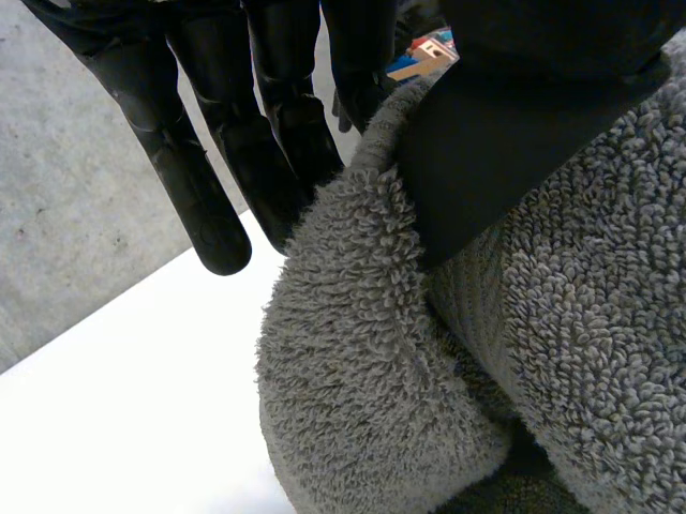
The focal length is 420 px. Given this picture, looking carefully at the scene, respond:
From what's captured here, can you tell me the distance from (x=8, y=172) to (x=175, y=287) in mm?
272

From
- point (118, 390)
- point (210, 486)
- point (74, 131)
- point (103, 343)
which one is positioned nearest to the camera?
point (210, 486)

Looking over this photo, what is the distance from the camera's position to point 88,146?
26.08 inches

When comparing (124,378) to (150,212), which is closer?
(124,378)

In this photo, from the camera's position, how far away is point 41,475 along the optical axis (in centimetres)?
31.3

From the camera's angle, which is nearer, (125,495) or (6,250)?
(125,495)

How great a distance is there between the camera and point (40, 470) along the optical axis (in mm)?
319

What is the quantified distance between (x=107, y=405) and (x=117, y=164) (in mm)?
471

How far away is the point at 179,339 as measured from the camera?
1.443 ft

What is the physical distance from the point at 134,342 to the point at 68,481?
0.651 ft

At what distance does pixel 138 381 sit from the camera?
1.277ft

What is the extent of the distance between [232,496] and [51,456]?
0.646ft

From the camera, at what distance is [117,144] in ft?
2.30

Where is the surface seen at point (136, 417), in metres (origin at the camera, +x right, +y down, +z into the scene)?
(-0.167, 0.126, 0.337)

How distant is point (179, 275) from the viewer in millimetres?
658

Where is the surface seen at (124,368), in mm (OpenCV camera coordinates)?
(-222, 110, 424)

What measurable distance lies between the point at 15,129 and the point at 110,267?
9.15 inches

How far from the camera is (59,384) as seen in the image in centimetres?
44.7

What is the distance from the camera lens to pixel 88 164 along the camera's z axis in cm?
66.1

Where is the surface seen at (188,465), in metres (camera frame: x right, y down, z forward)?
(-0.099, 0.130, 0.265)

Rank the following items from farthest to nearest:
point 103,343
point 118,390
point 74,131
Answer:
point 74,131
point 103,343
point 118,390

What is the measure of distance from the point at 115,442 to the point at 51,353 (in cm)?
31.1
